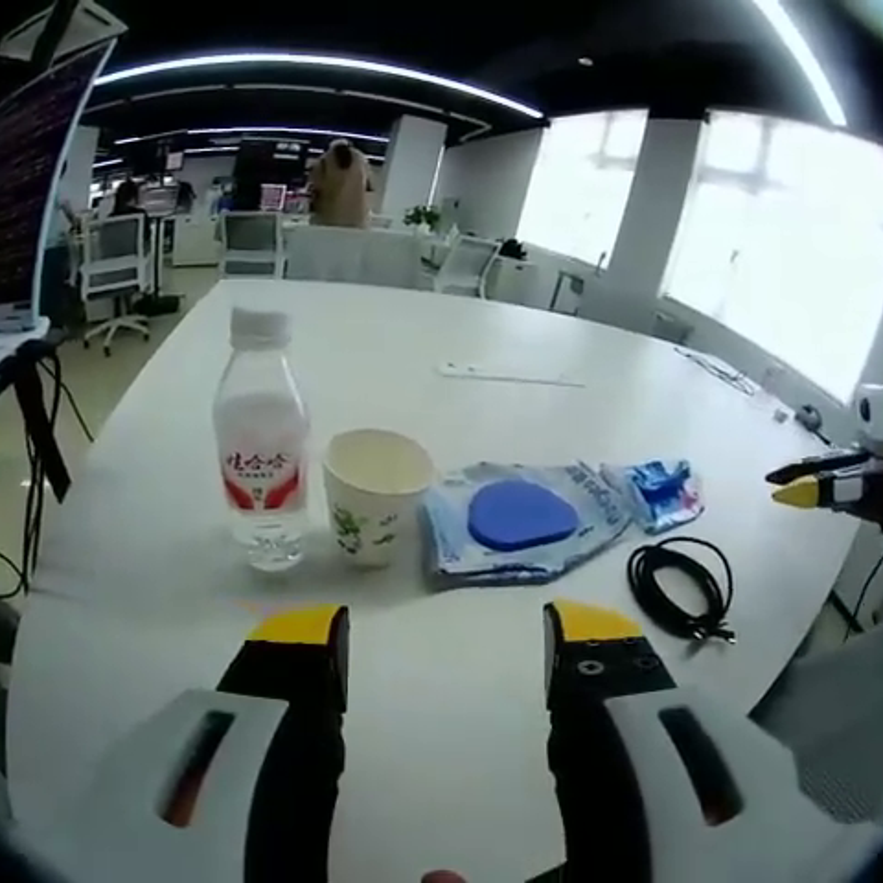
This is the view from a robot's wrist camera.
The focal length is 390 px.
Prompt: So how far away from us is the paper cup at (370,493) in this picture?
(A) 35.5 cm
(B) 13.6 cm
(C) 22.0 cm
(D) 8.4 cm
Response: (C) 22.0 cm

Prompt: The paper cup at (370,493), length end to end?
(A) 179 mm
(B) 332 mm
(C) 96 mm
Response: (C) 96 mm

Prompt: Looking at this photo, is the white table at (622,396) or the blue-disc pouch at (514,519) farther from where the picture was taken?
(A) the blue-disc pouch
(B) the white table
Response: (B) the white table

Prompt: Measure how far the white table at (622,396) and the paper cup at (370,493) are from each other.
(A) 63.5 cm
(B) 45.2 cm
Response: (A) 63.5 cm

